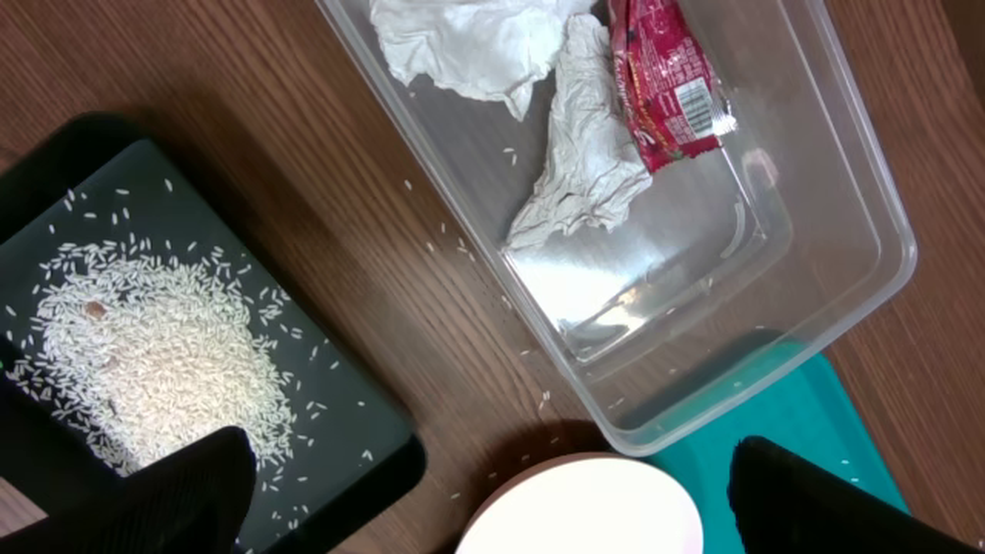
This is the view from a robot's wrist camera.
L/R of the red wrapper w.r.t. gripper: right
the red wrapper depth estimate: 11.0 in
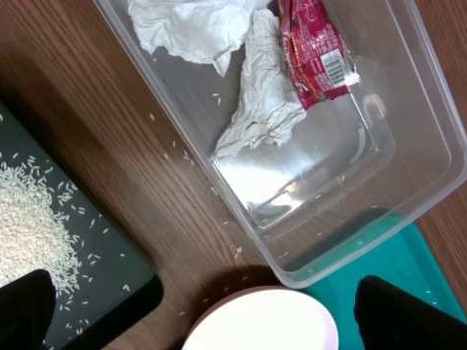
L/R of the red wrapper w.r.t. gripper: right
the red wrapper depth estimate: 11.1 in
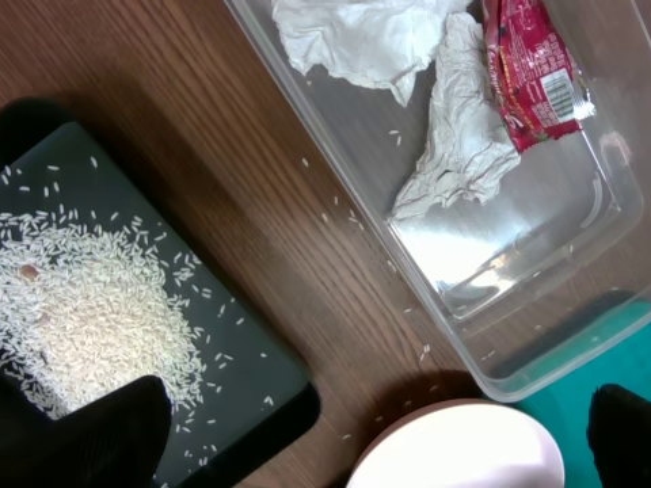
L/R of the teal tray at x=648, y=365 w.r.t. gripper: right
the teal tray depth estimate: 15.0 in
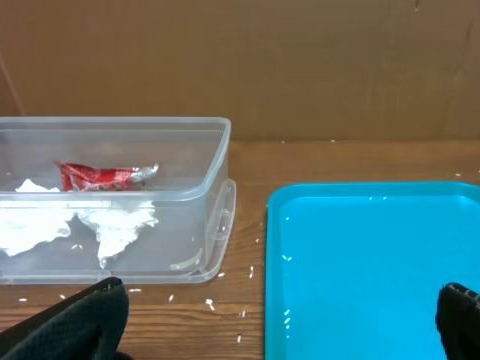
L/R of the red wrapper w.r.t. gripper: left
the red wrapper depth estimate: 16.0 in
